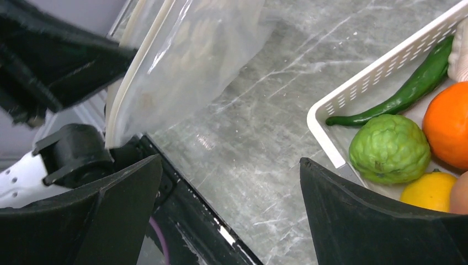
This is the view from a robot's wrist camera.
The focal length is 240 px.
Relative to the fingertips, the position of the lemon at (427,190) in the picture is lower.
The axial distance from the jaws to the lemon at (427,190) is 2.1cm.
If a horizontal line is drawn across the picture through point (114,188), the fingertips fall above it.
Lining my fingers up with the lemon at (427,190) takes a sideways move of 18.7cm right.
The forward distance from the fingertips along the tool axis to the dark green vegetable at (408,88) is 11.9cm.
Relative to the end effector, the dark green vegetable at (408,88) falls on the right.
